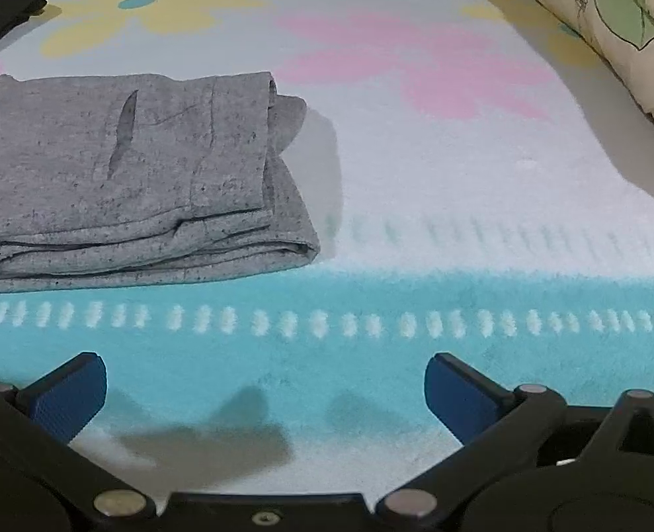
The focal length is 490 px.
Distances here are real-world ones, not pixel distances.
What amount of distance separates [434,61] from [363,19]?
113 mm

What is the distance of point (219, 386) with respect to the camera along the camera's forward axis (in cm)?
25.8

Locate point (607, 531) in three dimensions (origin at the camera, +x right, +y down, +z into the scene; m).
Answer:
(0.037, 0.034, 0.050)

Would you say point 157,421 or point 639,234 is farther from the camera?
point 639,234

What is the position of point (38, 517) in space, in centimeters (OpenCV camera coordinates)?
(-3.5, 3.2, 4.8)

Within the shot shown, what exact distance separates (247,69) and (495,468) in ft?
1.46

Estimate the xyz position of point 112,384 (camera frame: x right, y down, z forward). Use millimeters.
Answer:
(-116, 66, 249)

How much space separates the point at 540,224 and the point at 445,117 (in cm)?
13.5

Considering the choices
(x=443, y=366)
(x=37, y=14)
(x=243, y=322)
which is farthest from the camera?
(x=37, y=14)

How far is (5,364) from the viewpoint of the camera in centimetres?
24.4

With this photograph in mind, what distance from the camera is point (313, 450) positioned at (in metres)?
0.24

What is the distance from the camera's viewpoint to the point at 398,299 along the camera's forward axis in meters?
0.30

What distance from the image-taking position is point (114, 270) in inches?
11.08

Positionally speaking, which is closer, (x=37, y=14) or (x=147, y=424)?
(x=147, y=424)

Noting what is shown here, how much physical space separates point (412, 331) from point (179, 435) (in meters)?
0.14

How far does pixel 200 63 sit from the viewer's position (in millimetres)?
446

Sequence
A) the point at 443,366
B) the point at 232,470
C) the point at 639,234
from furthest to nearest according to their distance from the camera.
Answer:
the point at 639,234
the point at 232,470
the point at 443,366

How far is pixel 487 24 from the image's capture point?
0.57 m

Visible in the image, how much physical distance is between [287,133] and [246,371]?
0.20 metres

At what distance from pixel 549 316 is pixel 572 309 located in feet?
0.07

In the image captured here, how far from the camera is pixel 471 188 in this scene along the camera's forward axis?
37.1 centimetres

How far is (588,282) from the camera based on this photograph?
0.33m
